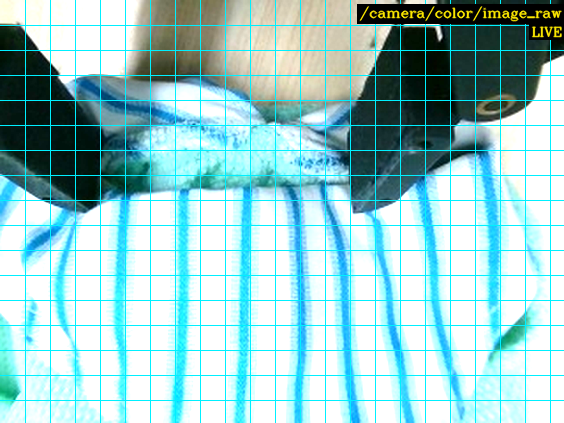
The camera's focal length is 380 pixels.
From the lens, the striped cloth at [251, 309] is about 3 inches away.
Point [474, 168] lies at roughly 4 inches from the camera.
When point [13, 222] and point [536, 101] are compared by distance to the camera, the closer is point [13, 222].
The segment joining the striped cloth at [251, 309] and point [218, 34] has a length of 3 inches.
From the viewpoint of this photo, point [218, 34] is 4 inches away.
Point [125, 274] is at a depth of 3 inches.
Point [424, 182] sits 4 inches from the camera.
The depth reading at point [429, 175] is 4 inches.
